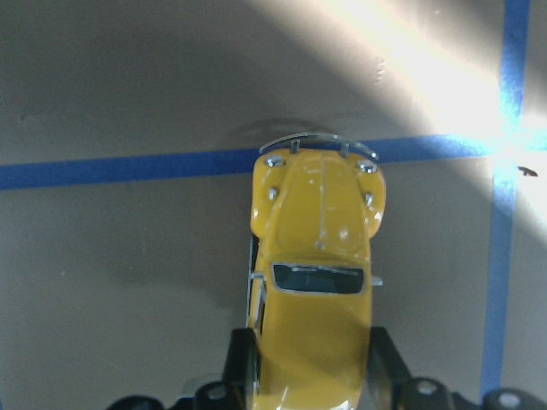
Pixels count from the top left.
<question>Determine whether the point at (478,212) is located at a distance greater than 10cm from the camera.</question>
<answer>Yes.</answer>
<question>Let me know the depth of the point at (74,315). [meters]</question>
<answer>0.187m.</answer>
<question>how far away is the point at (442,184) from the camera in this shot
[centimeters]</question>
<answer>18.2cm.</answer>
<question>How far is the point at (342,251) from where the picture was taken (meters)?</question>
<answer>0.139m.</answer>
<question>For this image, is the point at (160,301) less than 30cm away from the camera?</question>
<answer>Yes.</answer>
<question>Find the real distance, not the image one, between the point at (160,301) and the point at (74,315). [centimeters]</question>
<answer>3.9cm.</answer>
